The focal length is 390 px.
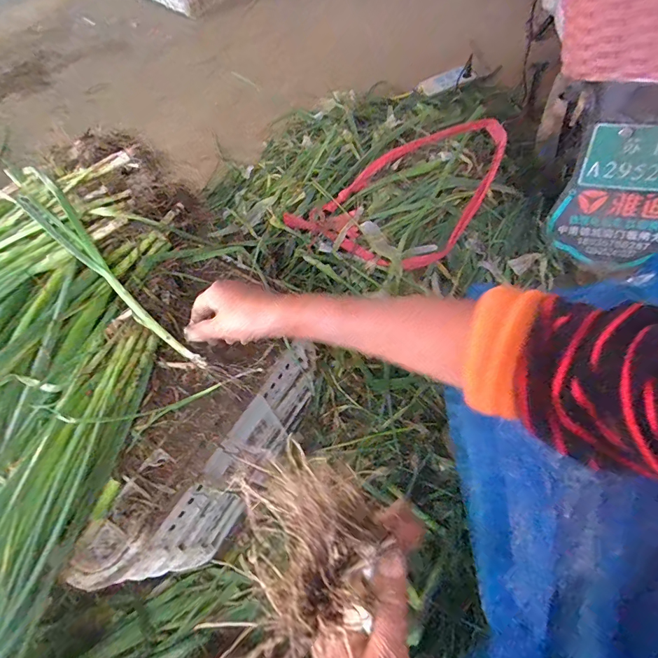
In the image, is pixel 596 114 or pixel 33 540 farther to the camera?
pixel 596 114

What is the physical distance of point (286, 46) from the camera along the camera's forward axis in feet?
4.820

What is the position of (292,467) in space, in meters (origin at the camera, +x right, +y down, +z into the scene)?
(-0.068, 0.255, 0.723)

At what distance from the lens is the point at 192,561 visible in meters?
0.651

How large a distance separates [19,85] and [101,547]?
133.9cm

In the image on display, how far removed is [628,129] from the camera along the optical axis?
571 mm

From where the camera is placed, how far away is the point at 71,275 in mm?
480

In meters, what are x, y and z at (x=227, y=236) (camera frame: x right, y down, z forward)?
(-0.209, -0.191, 0.807)

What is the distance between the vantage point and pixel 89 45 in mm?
1179

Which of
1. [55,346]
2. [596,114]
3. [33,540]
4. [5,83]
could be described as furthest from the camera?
[5,83]

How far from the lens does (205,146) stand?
107.5cm

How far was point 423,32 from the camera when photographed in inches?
50.88

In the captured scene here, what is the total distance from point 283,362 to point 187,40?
113.2 cm

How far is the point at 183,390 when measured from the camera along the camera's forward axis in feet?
1.623

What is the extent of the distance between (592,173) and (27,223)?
2.692ft

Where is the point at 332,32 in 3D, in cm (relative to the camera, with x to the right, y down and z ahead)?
(1.4, -109.3, 144.4)

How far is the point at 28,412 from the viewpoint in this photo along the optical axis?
0.430 m

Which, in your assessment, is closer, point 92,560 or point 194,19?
point 92,560

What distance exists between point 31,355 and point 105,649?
0.509 metres

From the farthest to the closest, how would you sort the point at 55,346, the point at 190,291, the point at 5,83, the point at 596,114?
the point at 5,83, the point at 596,114, the point at 190,291, the point at 55,346

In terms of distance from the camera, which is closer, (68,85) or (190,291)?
(190,291)

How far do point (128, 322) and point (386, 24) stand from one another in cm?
143.4

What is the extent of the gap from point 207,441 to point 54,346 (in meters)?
0.208
